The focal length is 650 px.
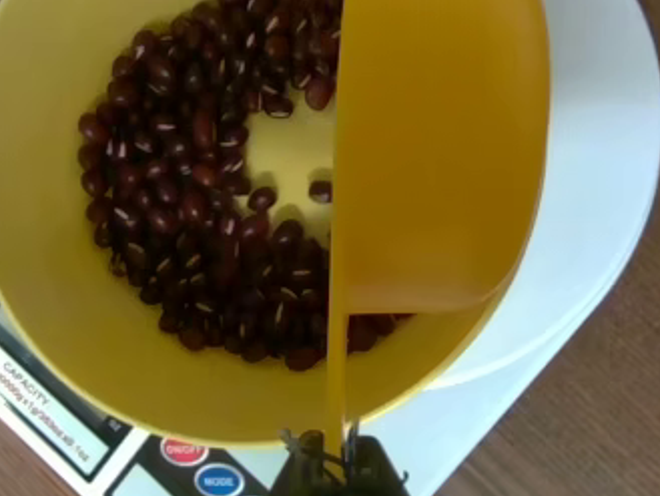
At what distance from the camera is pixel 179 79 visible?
166 mm

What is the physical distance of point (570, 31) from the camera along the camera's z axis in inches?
6.31

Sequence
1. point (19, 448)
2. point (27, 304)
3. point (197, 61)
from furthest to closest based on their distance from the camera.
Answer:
point (19, 448) > point (197, 61) > point (27, 304)

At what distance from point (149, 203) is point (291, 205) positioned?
3.7cm

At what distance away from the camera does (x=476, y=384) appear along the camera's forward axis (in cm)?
18.0

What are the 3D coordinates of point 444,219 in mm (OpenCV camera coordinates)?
(17, -4, 99)

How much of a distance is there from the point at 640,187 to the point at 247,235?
0.329 ft

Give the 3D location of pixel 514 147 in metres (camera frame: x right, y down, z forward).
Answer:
(0.029, -0.016, 0.100)

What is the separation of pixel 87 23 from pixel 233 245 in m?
0.065

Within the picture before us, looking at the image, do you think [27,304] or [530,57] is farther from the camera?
[27,304]

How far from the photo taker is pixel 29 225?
6.13 inches

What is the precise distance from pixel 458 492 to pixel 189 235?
0.115 metres

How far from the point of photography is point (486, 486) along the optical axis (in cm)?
20.3

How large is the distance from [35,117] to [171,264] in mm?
49

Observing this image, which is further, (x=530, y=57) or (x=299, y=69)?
(x=299, y=69)

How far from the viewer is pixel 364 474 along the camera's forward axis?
7.8 centimetres

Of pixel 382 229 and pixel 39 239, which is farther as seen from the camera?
pixel 39 239

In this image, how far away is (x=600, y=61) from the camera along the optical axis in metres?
0.159

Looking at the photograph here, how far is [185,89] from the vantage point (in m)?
0.167

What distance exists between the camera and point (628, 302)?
0.642 ft

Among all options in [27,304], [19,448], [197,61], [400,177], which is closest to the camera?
[400,177]

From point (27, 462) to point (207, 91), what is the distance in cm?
14.8

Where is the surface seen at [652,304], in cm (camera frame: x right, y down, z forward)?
(9.8, 1.7, 19.5)
